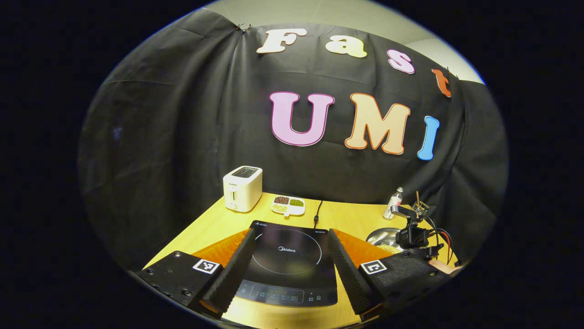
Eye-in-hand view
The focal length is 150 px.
Q: What's the z-distance of the pot at (381, 236) from the camera?
A: Approx. 14.7 inches.
Q: What's the z-distance of the white toaster at (242, 188) from the camera?
A: Approx. 20.7 inches.
Q: What's the z-distance of point (398, 107) from the camera?
A: Approx. 20.6 inches.
Q: What's the z-distance of point (258, 210) from the camera?
A: Approx. 23.8 inches.
Q: What's the z-distance of the cooktop at (287, 269) from the camera?
A: Approx. 10.8 inches.
Q: What's the z-distance of point (392, 158) from the camera?
A: Approx. 24.8 inches.
Q: Can you tell how far point (351, 196) is from the camera?
A: Approx. 28.8 inches.
